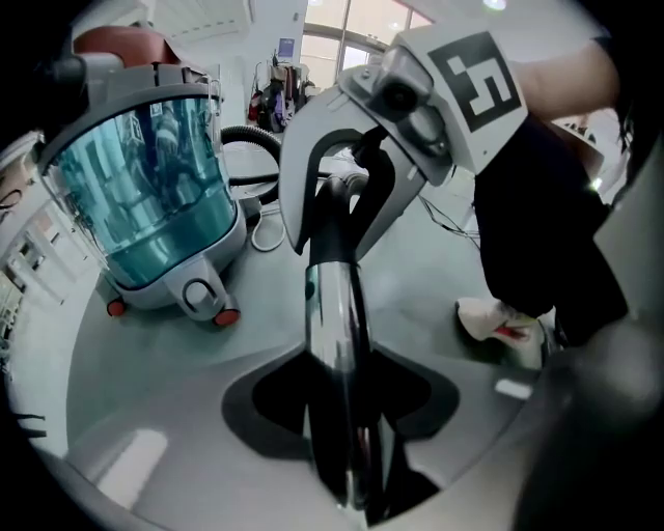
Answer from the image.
[request] how far away is the chrome tube at pixel 334,311 from the camera in this shot
1. 18.0 centimeters
2. 10.3 centimeters
3. 31.5 centimeters
4. 5.9 centimeters
[reply] 2
[request] In this picture, how far from the camera is the point at 416,260?
1. 89.4 centimeters
2. 408.4 centimeters
3. 191.1 centimeters
4. 41.8 centimeters
[reply] 4
[request] Estimate, in the real 3D scene, the distance from the point at 451,264 to the point at 224,314.
1. 412.4 centimeters
2. 215.8 centimeters
3. 112.9 centimeters
4. 59.1 centimeters
[reply] 4
[request] Which is the more distant of the point at 451,264 and the point at 413,208?
1. the point at 413,208
2. the point at 451,264
[reply] 1
[request] What is the depth value of the point at 473,276?
1. 59.6 centimeters
2. 28.5 centimeters
3. 41.2 centimeters
[reply] 3
